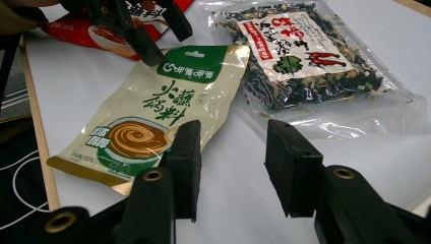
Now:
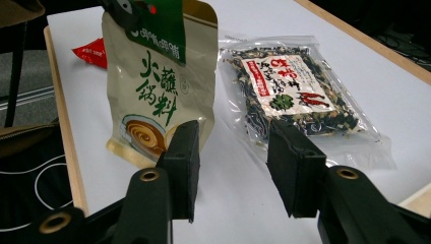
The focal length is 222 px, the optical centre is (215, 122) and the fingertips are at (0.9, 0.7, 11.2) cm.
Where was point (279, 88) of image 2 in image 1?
[283, 50]
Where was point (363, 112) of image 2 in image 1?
[388, 69]
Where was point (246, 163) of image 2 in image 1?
[250, 140]
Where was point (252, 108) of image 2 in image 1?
[253, 74]
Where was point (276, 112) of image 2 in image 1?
[283, 76]
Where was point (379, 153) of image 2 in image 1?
[413, 115]
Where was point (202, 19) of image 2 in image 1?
out of view
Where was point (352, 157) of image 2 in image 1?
[379, 122]
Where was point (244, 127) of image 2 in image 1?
[244, 97]
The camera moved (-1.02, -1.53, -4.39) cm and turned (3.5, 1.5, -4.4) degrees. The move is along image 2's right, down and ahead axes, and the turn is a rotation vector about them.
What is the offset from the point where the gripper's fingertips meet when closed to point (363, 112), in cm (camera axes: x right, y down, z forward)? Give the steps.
Same point in image 1: (388, 69)
Lens distortion: small
Corrected for the turn = (388, 69) rotated by (-3.5, -1.5, 4.4) degrees = (380, 97)
Disparity in x = 380 - 363 = 17 px
Pixels from centre = 380 - 215 = 165 px
Depth = (focal length * move right - pixels from centre * move ahead) / disparity = (222 * (-1.02) - 165 * (-4.39)) / 17 = (-226.44 - (-724.35)) / 17 = 497.91 / 17 = 29.3 cm
Right of the camera: about 19.8 cm
Down from the camera: about -1.3 cm
Offset = (right, down, depth) - fingertips = (19.8, -1.3, 29.3) - (0.9, 0.7, 11.2) = (18.9, -2.0, 18.1) cm
Between the fingers? no
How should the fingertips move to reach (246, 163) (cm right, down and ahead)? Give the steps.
Same point in image 1: (250, 140)
Lens distortion: small
Corrected for the turn = (250, 140) rotated by (-3.5, -1.5, 4.4) degrees = (242, 156)
Disparity in y = 156 - 163 = -7 px, too small to triangulate
Depth by eye: about 25.0 cm
Right of the camera = (x - centre x) * depth / focal length = (246 - 215) * 25.0 / 222 = 3.5 cm
Down from the camera = (y - centre y) * depth / focal length = (163 - 122) * 25.0 / 222 = 4.6 cm
Offset = (right, down, depth) - fingertips = (3.5, 4.6, 25.0) - (0.9, 0.7, 11.2) = (2.6, 3.9, 13.8) cm
Between the fingers? no
